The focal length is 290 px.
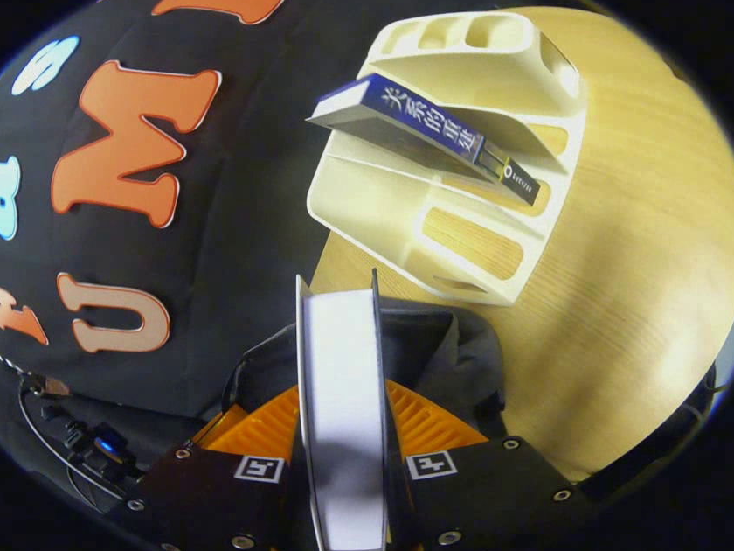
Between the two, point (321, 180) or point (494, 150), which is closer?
point (494, 150)

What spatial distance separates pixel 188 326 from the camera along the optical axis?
0.575 meters

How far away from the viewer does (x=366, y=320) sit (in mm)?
114

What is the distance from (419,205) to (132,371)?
2.767 feet

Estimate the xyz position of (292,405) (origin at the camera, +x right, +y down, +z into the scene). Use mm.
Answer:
(-32, 68, 112)

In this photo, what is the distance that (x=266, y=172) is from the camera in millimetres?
513

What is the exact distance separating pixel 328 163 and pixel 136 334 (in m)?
0.635

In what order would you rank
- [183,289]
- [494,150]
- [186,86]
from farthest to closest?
[183,289] > [186,86] > [494,150]

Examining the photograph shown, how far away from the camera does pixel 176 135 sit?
1.204 ft

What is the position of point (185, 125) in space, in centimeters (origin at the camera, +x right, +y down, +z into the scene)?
(-32.7, -31.8, 36.7)

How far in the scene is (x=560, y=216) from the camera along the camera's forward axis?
24.8 centimetres

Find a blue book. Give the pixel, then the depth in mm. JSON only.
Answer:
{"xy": [430, 126], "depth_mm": 188}

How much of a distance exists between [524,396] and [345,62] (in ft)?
2.396

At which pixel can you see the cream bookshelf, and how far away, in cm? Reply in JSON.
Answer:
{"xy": [386, 200], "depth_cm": 39.8}

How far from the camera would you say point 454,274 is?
0.348 m

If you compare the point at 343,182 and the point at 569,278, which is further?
the point at 343,182

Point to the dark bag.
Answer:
[452,353]

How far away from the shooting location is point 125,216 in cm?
38.5

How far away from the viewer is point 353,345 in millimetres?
111

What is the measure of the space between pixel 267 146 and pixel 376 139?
12.13 inches
